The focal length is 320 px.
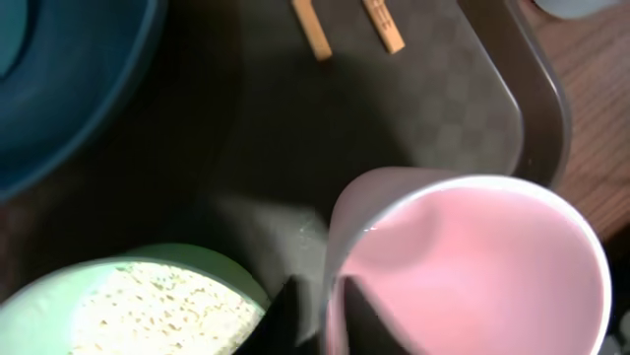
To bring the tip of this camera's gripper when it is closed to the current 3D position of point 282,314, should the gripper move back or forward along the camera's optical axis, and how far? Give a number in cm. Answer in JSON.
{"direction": "back", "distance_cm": 1.9}

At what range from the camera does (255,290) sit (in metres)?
0.138

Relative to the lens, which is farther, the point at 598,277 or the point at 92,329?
the point at 92,329

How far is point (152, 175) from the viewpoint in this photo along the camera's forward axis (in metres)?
0.146

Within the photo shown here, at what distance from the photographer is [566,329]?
87mm

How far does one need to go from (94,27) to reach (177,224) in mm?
91

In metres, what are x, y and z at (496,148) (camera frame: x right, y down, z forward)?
(0.091, -0.015, 0.162)

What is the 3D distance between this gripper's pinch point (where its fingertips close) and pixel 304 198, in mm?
65

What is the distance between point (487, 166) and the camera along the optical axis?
6.41 inches

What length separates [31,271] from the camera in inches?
5.78

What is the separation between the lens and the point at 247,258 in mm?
157

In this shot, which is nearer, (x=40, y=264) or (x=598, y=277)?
(x=598, y=277)

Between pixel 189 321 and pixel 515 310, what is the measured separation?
5.12 inches

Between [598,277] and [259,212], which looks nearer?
[598,277]

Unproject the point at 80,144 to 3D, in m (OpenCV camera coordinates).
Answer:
(-0.076, -0.011, 0.101)

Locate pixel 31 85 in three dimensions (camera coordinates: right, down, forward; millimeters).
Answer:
(-122, -39, 134)

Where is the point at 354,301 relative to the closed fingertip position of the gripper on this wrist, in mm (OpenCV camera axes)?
(10, -5, -21)

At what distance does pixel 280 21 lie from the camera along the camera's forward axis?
141 mm

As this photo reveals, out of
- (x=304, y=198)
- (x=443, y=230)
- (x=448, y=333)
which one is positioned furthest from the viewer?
(x=304, y=198)

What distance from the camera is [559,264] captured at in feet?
0.294

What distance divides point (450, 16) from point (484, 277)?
0.117m

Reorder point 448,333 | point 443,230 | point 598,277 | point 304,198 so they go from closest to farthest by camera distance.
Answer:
point 598,277 → point 448,333 → point 443,230 → point 304,198

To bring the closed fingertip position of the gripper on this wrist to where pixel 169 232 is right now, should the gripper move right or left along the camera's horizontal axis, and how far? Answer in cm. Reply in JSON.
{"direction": "left", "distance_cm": 6.9}

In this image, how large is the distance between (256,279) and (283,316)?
8.9 cm

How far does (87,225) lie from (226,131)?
0.256 ft

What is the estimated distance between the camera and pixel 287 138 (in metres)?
0.150

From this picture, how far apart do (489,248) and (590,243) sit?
3.4cm
